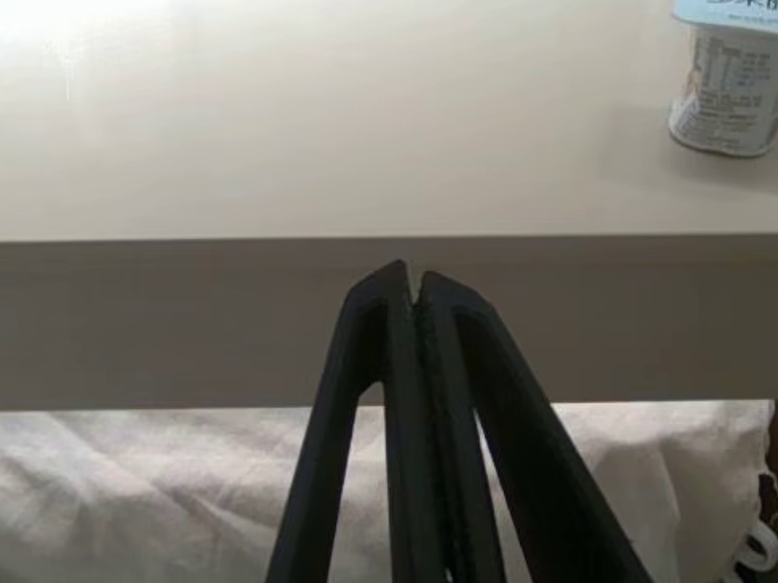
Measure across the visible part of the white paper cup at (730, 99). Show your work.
Physical size ≈ 5.1 cm
Endpoints: (717, 151), (749, 33)
Size in the image = √((749 - 717)² + (151 - 33)²) = 122 px
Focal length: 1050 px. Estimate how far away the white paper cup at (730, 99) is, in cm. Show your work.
Depth = focal length · physical size / size in the image = 1050 · 5.1 / 122 = 43.9 cm
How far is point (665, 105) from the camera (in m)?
0.476
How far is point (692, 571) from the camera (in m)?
0.730
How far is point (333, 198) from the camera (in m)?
0.423
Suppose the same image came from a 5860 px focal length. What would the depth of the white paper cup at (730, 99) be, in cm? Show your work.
Depth = focal length · physical size / size in the image = 5860 · 5.1 / 122 = 245.0 cm
